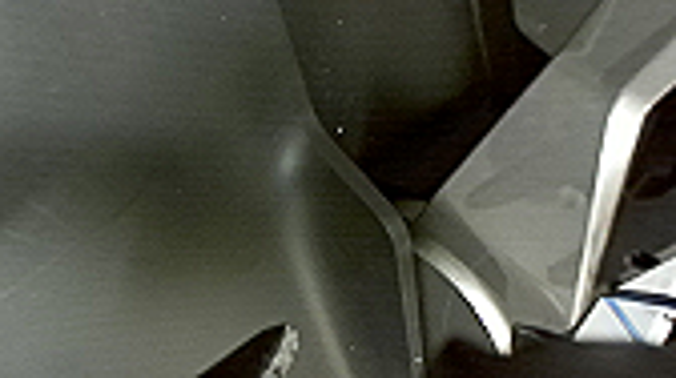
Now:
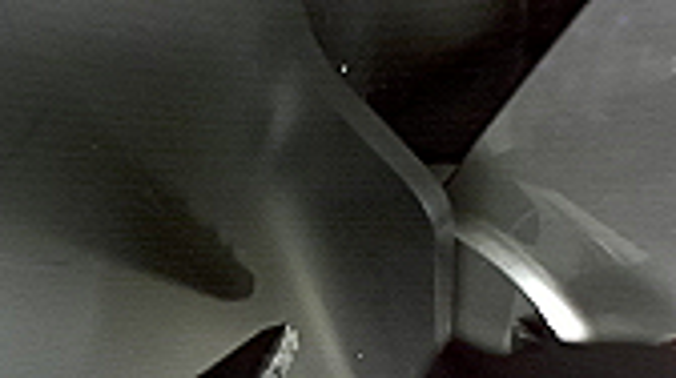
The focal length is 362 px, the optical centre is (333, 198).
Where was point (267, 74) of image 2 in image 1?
[284, 140]
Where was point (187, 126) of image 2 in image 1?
[232, 175]
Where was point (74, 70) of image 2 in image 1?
[171, 145]
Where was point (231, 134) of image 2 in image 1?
[259, 180]
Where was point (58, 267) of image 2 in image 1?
[152, 263]
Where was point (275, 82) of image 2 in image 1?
[289, 145]
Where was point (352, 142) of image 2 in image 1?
[340, 185]
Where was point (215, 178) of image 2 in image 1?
[248, 209]
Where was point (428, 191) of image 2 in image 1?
[391, 219]
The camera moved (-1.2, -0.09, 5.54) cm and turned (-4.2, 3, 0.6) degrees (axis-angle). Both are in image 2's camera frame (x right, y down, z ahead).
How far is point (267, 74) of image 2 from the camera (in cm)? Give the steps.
In image 1: (284, 140)
Lens distortion: small
With the camera's turn undone = (284, 140) rotated by (4.2, -3, -0.6) degrees = (263, 112)
Disparity in y = 112 - 74 = 38 px
Pixels from centre = 112 - 198 = -86 px
Depth = (focal length * move down - pixels from centre * move ahead) / disparity = (362 * (-0.09) - (-86) * 5.54) / 38 = (-32.58 - (-476.44)) / 38 = 443.86 / 38 = 11.7 cm
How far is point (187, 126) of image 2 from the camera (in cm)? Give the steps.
In image 1: (232, 175)
Lens distortion: small
With the camera's turn undone = (232, 175) rotated by (4.2, -3, -0.6) degrees = (210, 149)
Disparity in x = 210 - 187 = 23 px
Pixels from centre = 210 - 333 = -123 px
Depth = (focal length * move right - pixels from centre * move ahead) / disparity = (362 * (-1.2) - (-123) * 5.54) / 23 = (-434.4 - (-681.42)) / 23 = 247.02 / 23 = 10.7 cm
